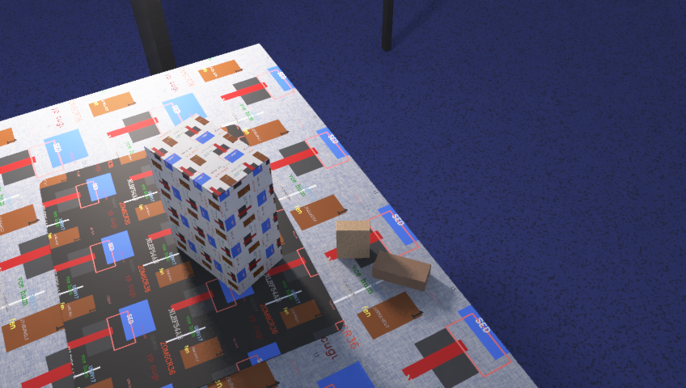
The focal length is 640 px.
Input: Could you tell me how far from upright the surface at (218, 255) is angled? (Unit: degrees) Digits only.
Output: 0
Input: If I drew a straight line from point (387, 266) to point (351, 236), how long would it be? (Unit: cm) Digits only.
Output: 8
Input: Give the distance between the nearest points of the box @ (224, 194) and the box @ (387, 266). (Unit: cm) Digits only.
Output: 16
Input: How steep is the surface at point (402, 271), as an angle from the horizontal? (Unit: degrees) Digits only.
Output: 1
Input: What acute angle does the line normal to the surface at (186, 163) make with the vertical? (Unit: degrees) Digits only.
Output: 0
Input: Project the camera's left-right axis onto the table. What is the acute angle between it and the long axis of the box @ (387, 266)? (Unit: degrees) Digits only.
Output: 20
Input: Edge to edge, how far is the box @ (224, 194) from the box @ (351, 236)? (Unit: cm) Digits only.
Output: 10
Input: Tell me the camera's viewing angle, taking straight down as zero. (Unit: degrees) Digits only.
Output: 44
